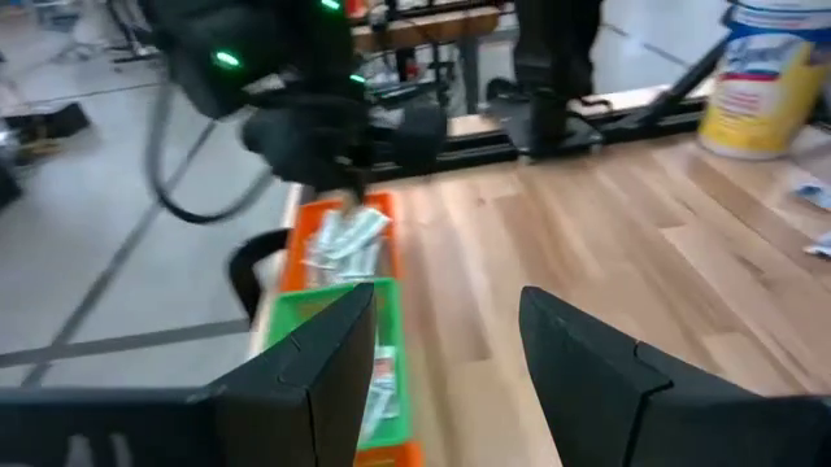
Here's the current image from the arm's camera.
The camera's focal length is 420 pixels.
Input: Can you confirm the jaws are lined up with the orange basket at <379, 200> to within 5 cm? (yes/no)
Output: No
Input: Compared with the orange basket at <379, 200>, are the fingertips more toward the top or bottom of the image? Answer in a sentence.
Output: The fingertips are closer to the bottom edge than the orange basket at <379, 200>.
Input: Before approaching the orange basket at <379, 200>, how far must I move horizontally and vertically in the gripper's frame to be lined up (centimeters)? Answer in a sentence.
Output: To line the gripper up with the orange basket at <379, 200> in its own frame, it should move 5.7 cm left and 7.3 cm down.
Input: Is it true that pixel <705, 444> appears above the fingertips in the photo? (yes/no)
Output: No.
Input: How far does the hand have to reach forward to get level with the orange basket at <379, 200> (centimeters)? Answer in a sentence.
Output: For the fingertips to be even with the orange basket at <379, 200>, the arm must advance 38.4 cm.
